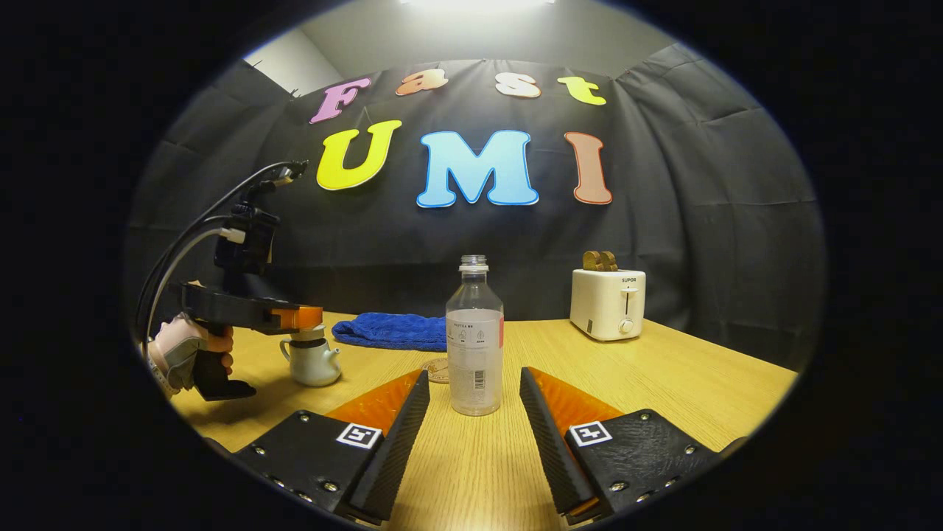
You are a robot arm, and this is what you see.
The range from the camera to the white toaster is 40.9 cm.
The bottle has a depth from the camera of 21.0 cm.
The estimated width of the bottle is 5.2 cm.
